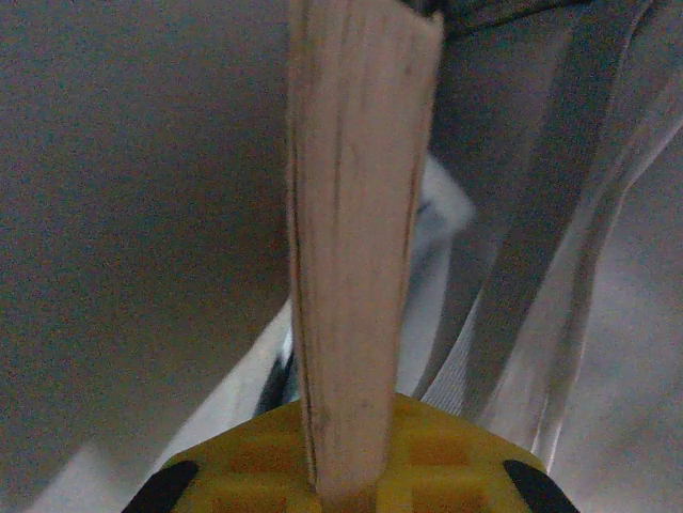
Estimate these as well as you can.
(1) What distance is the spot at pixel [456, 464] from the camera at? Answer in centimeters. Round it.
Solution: approximately 7 centimeters
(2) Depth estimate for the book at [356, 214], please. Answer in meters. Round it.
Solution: approximately 0.05 meters
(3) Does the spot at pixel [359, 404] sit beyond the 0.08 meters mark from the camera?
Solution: no
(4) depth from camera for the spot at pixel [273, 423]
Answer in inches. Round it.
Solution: approximately 3 inches
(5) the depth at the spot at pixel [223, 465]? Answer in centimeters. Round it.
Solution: approximately 7 centimeters
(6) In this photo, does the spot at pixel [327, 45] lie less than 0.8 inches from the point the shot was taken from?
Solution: no
